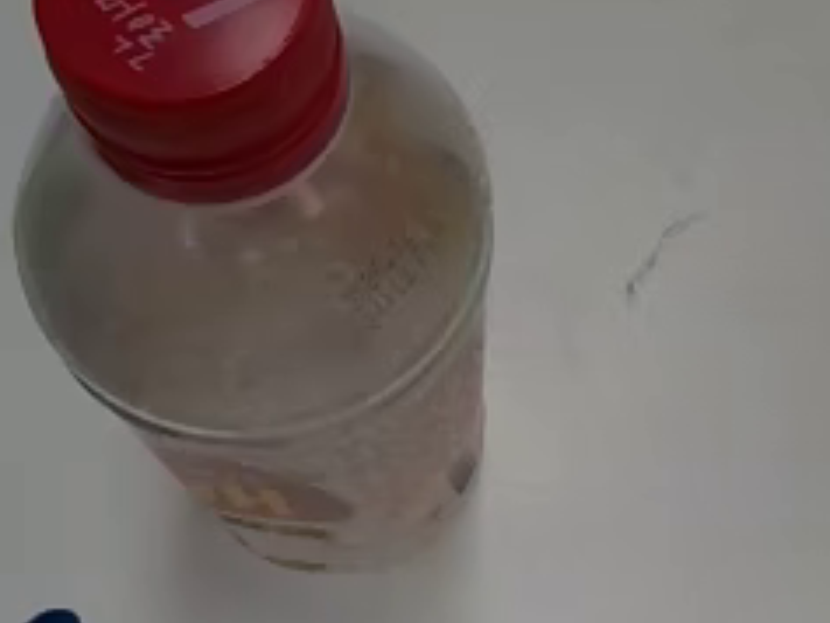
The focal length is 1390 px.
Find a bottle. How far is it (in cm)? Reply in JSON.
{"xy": [253, 232], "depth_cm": 16.5}
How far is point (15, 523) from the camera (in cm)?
31.4
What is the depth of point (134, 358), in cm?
17.9
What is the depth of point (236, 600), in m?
0.317
